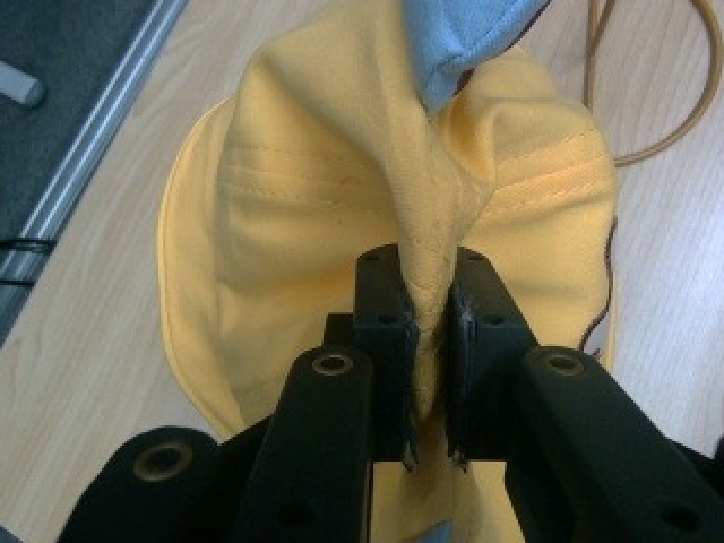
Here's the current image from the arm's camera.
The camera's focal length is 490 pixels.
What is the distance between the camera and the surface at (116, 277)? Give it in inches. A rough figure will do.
15 in.
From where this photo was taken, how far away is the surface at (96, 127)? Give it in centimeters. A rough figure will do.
115 cm.
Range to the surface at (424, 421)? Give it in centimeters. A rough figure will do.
9 cm.
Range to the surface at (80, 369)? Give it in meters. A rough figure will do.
0.37 m.
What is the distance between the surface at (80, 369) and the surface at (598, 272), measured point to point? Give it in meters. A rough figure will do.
0.37 m.
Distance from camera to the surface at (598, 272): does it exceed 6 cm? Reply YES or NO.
YES.
